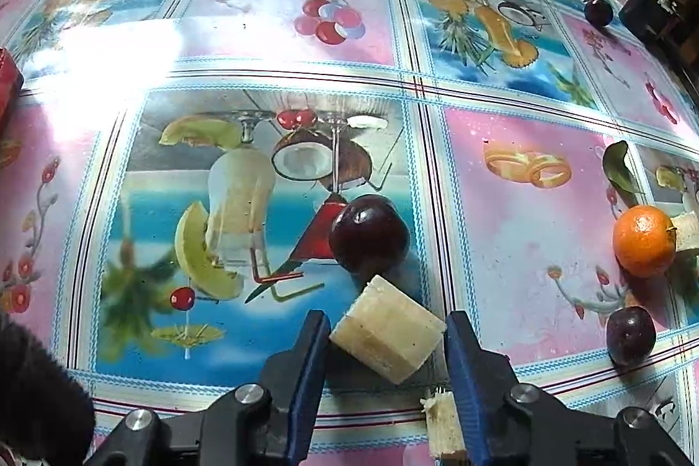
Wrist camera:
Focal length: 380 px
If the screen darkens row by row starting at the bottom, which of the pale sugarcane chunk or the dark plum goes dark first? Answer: The pale sugarcane chunk.
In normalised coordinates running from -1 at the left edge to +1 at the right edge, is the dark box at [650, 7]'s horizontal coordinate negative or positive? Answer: Positive.
